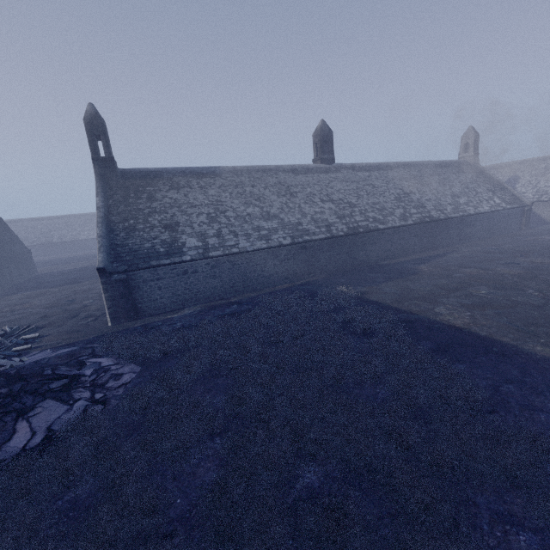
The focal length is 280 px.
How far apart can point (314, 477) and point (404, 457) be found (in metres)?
1.79

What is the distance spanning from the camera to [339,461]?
18.4 ft

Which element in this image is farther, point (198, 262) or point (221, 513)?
point (198, 262)

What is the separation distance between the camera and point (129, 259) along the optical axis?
607 inches

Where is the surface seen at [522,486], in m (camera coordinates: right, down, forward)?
(4.38, 3.75, 4.87)

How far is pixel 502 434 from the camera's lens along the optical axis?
5.61 m

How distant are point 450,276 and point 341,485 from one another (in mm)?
16515

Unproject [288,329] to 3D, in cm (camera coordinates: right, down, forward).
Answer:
(57, 235, 1187)

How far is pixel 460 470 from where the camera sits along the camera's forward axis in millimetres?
5043

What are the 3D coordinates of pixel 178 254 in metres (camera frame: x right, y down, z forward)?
(-5.75, -1.20, 16.36)

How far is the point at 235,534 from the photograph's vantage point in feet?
14.4

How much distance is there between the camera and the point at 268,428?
6539mm

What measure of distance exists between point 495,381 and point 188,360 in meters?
9.42

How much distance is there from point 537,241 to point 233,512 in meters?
33.7

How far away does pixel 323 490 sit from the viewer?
17.2 feet

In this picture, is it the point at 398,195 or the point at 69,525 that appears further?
the point at 398,195

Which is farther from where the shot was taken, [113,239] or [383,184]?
[383,184]

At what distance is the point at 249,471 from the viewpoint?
18.0ft

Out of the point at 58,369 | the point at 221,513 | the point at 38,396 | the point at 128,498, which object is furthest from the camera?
the point at 58,369

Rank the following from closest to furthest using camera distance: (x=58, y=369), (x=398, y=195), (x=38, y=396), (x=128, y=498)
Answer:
(x=128, y=498) → (x=38, y=396) → (x=58, y=369) → (x=398, y=195)

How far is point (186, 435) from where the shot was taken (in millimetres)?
6355

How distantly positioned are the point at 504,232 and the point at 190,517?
3935 cm

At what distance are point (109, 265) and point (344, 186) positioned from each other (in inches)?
802
